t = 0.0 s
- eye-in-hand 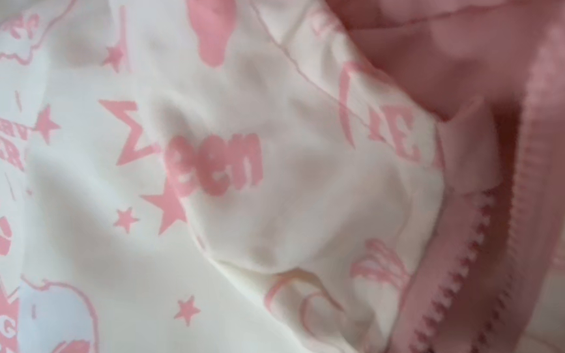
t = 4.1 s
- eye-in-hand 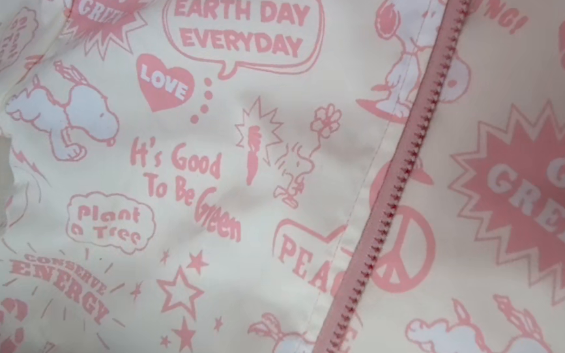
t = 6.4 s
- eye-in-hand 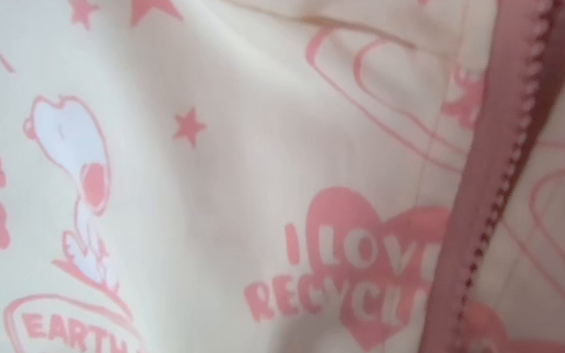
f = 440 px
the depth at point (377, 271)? 8.0 cm
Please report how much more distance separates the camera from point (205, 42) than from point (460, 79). 2.0 cm
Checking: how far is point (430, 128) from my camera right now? 7.3 cm
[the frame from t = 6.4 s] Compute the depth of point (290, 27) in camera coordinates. 8.2 cm
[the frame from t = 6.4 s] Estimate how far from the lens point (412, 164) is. 7.5 cm
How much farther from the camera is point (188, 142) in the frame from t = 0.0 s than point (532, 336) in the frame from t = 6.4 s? 4.1 cm
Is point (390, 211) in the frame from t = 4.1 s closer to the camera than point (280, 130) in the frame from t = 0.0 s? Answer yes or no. no
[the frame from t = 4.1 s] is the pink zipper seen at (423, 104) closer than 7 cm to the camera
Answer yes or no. no
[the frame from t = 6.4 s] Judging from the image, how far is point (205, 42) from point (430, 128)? 4.7 cm
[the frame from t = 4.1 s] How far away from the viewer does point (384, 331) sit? 17.1 cm
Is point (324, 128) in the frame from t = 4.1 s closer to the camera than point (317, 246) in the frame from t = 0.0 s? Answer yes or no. no
